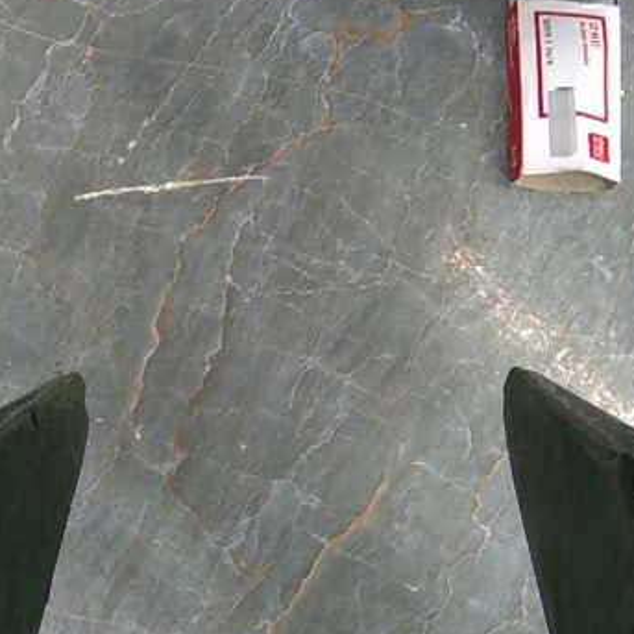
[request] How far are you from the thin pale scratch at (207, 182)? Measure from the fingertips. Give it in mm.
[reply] 134 mm.
